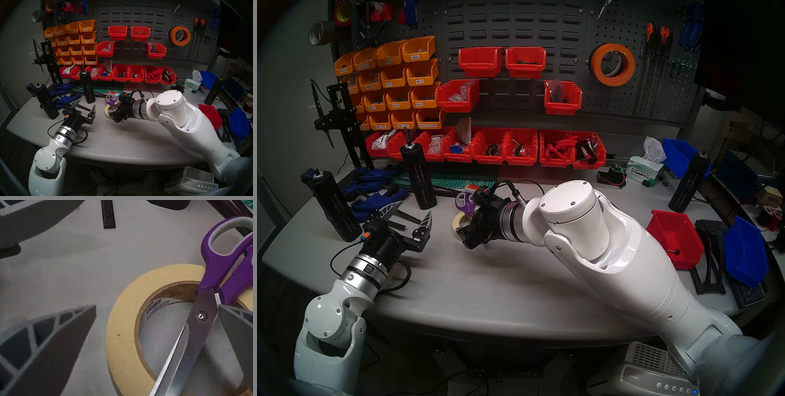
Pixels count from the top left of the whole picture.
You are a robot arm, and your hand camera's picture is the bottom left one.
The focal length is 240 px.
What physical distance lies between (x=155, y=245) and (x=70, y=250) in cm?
8.1

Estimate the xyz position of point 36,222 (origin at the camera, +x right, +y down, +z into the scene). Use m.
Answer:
(-0.053, -0.042, 0.134)

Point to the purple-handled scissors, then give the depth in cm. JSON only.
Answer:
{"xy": [221, 271], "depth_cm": 16.0}

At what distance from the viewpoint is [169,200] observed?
252mm

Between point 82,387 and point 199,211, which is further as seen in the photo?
point 199,211

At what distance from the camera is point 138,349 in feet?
0.472

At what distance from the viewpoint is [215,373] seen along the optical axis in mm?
156

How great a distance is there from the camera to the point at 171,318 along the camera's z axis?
181mm

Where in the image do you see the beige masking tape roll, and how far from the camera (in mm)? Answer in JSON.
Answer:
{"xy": [123, 328], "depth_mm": 150}

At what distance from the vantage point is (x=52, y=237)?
0.234m

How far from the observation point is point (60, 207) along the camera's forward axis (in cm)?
13.5

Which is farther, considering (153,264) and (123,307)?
(153,264)

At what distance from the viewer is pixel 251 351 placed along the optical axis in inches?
3.58

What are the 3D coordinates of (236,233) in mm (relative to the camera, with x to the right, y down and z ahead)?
(119, -68, 239)

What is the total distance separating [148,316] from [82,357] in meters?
0.053

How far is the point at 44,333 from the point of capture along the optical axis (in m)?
0.096

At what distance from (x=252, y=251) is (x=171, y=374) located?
111 mm

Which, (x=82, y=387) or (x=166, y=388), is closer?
(x=166, y=388)
